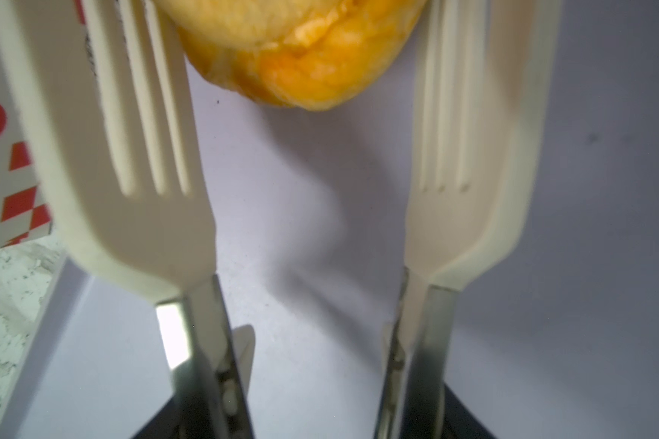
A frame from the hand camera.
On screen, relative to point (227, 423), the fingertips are higher.
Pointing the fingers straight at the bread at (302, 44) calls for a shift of 0.4 cm left and 9.3 cm up.
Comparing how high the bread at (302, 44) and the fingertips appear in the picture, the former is higher.
